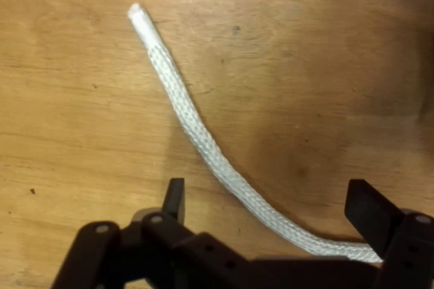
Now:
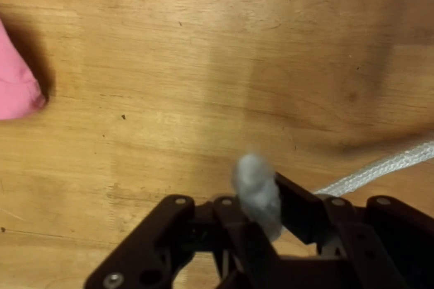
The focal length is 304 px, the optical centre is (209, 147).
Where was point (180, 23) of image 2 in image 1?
[95, 86]
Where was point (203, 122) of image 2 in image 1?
[129, 199]
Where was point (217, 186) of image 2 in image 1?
hidden
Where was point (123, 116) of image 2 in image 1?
[32, 190]
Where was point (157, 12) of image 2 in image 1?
[67, 73]
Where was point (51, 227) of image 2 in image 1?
out of view
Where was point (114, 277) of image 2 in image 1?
on the gripper
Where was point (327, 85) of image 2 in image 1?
[273, 159]
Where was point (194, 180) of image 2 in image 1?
hidden
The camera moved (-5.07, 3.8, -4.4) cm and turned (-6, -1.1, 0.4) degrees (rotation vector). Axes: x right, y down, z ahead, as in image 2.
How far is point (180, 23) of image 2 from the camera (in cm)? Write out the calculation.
Same point in image 1: (95, 86)
Lens distortion: small
With the camera's turn undone = (95, 86) rotated by (6, 1.1, -0.4) degrees = (98, 53)
Shift in x = 98 - 180 = -82 px
Pixels from centre = 98 - 209 = -111 px
Depth = (focal length · move right - pixels from centre · move ahead) / shift = (304 · (-5.07) - (-111) · (-4.4)) / (-82) = (-1541.28 - 488.4) / (-82) = -2029.68 / (-82) = 24.8 cm
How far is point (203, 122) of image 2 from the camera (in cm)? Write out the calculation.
Same point in image 1: (129, 199)
Lens distortion: small
With the camera's turn undone = (129, 199) rotated by (6, 1.1, -0.4) degrees = (136, 167)
Shift in x = 136 - 203 = -67 px
Pixels from centre = 136 - 209 = -73 px
Depth = (focal length · move right - pixels from centre · move ahead) / shift = (304 · (-5.07) - (-73) · (-4.4)) / (-67) = (-1541.28 - 321.2) / (-67) = -1862.48 / (-67) = 27.8 cm
